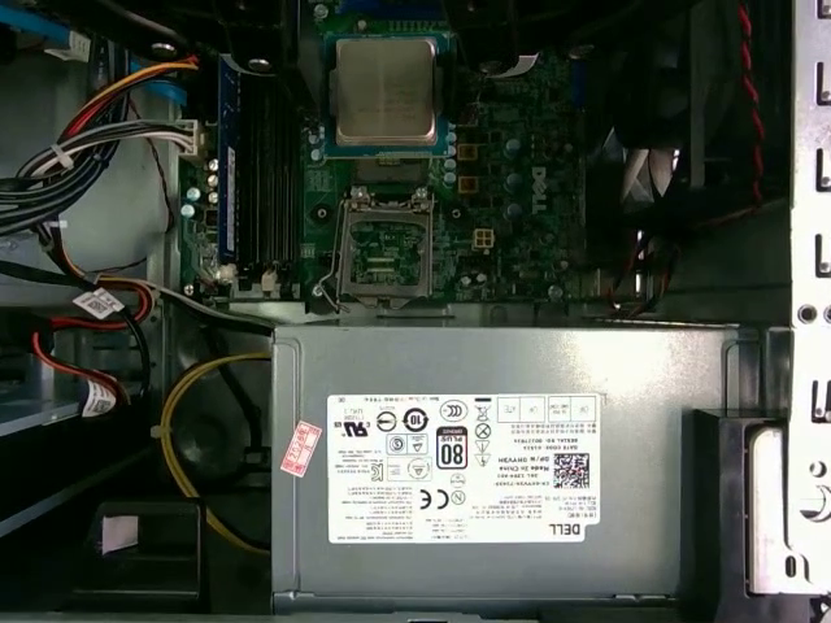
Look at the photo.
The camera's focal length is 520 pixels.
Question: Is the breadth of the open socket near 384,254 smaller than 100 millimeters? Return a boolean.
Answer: true

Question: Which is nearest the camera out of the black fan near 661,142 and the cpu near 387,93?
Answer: the cpu

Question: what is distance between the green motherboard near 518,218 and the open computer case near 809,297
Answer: 167 millimeters

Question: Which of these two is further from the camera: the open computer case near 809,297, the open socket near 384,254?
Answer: the open socket

